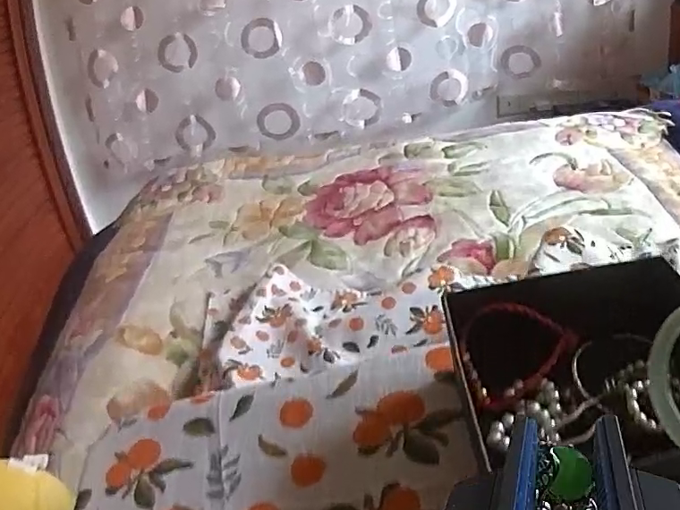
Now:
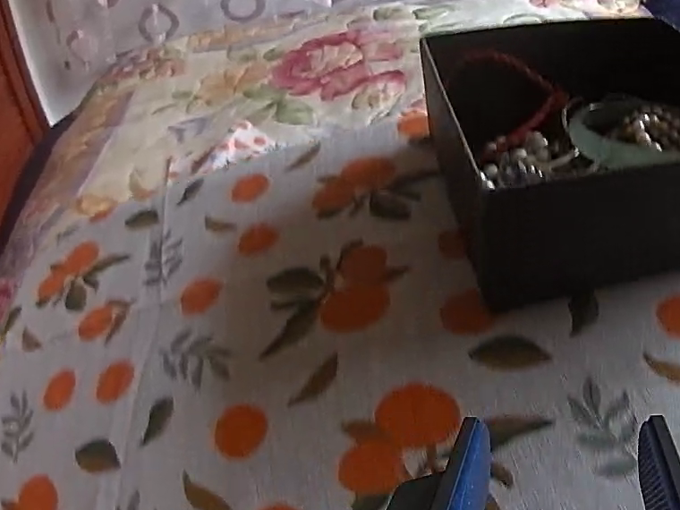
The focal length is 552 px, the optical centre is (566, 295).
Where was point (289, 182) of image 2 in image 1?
[331, 411]
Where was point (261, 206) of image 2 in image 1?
[308, 434]
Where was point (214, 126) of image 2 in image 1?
[251, 262]
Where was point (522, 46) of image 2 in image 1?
[535, 293]
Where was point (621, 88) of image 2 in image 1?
[627, 328]
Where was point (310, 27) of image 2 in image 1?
[343, 160]
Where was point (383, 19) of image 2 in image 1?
[413, 156]
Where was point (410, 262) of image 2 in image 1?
[440, 508]
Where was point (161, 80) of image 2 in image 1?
[199, 205]
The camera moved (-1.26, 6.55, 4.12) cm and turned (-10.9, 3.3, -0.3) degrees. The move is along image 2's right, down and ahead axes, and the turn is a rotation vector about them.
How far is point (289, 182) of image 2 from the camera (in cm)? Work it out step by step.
Match in image 1: (331, 411)
Lens distortion: too large to triangulate
Depth by eye ≈ 24.1 cm
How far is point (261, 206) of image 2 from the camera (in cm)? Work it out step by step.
Match in image 1: (308, 434)
Lens distortion: too large to triangulate
Depth by eye ≈ 23.0 cm
